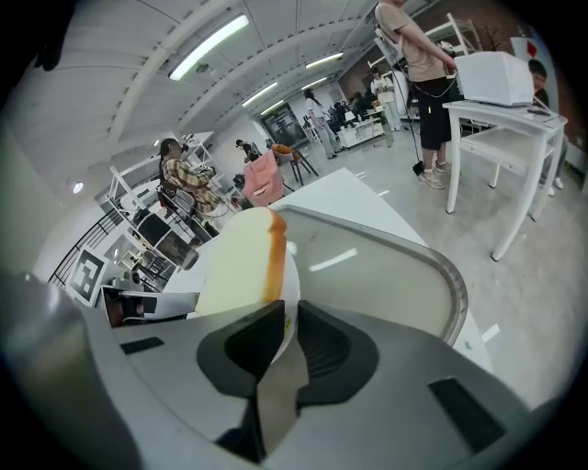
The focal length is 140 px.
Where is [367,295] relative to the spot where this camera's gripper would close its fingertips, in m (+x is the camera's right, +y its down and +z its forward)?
(0.074, 0.004, 0.004)

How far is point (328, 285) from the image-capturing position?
13.9cm

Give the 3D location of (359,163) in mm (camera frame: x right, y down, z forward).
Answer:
(1117, -1149, 2048)

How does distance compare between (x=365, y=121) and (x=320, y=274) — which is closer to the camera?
(x=320, y=274)

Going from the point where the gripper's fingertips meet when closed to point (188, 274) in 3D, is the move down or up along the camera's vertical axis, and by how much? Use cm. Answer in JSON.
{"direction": "down", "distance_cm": 8.5}

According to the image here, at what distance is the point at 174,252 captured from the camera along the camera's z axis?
0.37 metres

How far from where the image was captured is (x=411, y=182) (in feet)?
3.87

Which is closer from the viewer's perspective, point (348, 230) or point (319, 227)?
point (348, 230)

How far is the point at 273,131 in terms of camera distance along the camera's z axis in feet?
15.51

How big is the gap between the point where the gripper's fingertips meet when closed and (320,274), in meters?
0.06

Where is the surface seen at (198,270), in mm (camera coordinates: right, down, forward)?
(-278, 112, 360)

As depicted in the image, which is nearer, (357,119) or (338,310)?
(338,310)

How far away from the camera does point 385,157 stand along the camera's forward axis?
5.875 ft

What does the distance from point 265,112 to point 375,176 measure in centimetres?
518.6

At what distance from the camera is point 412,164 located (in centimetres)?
134.8

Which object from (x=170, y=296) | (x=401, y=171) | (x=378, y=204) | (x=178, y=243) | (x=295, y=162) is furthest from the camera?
(x=295, y=162)

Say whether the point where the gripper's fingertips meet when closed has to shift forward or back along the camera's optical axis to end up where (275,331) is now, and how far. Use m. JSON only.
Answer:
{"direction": "back", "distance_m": 0.020}

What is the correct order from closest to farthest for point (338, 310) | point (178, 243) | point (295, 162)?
point (338, 310), point (178, 243), point (295, 162)

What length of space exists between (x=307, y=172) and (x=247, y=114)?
3.97 meters

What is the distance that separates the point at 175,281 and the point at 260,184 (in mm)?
2045

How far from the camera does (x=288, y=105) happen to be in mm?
4098

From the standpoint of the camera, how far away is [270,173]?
2.03 metres

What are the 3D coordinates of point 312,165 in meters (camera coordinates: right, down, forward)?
(0.485, -1.615, 3.138)

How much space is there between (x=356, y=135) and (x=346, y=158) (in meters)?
0.78

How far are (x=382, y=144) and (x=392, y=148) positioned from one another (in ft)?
1.21

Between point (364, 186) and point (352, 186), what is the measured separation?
26 millimetres

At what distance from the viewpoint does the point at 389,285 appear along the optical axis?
105 mm
